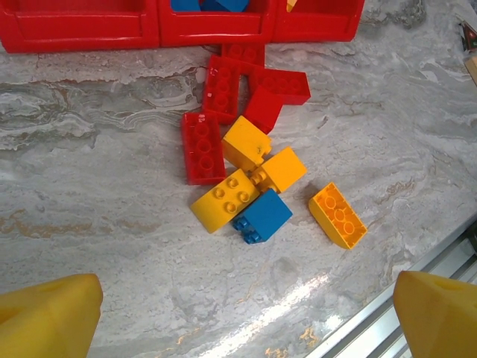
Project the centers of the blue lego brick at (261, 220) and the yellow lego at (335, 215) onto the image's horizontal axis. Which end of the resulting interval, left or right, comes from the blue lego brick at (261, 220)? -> left
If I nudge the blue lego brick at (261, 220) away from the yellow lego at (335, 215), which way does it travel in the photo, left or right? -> left
